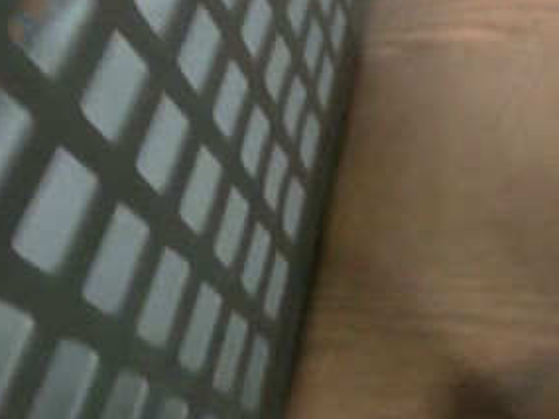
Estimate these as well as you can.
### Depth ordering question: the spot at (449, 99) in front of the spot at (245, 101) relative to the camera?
no

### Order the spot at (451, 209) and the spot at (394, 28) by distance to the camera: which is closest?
the spot at (451, 209)

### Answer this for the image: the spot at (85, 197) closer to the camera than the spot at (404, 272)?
yes

